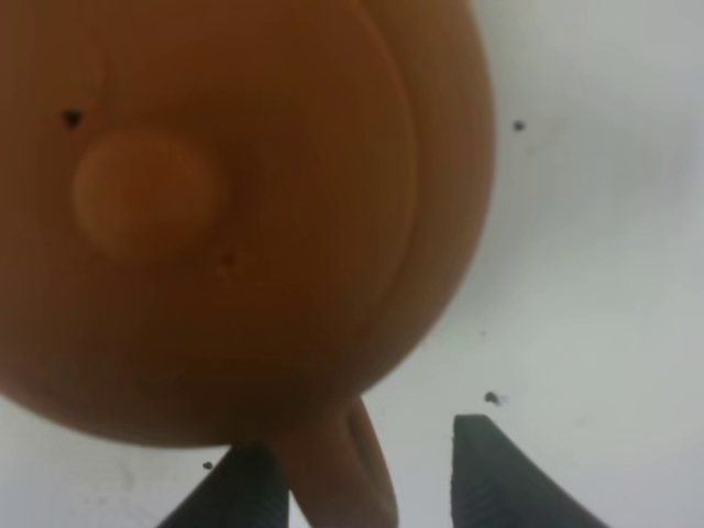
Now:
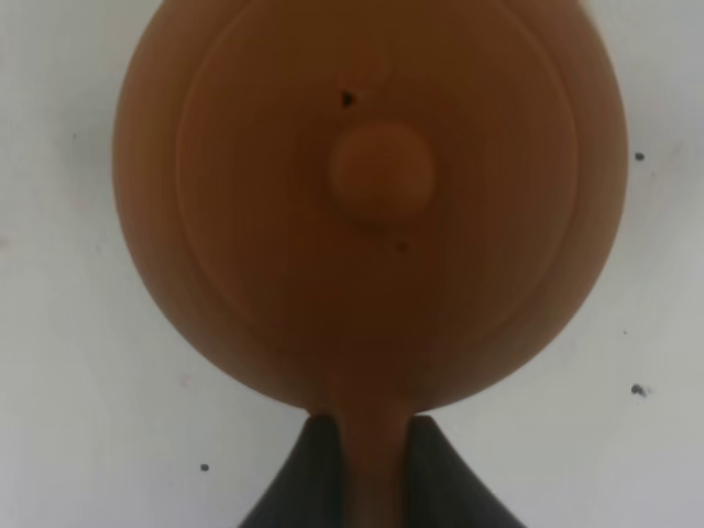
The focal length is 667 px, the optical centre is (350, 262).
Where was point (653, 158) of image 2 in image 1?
[520, 141]
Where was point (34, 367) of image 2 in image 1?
out of view
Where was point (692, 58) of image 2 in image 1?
[572, 25]
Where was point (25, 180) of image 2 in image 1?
out of view
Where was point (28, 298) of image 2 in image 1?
out of view
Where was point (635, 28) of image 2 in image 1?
out of view
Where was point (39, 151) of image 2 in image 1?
out of view
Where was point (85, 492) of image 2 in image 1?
out of view
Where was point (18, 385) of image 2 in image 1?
out of view
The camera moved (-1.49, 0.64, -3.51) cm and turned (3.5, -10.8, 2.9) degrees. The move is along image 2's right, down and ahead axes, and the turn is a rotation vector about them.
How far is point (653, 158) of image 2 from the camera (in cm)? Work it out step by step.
Match in image 1: (520, 141)
Lens distortion: small
Without the rotation = (520, 141) rotated by (-3.5, 10.8, -2.9) degrees = (654, 164)
Parallax in y = 164 - 158 = 6 px, too small to triangulate
Estimated depth ≈ 18.1 cm
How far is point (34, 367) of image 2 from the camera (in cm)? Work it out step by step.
Match in image 1: out of view, so can't triangulate
Estimated depth ≈ 21.7 cm
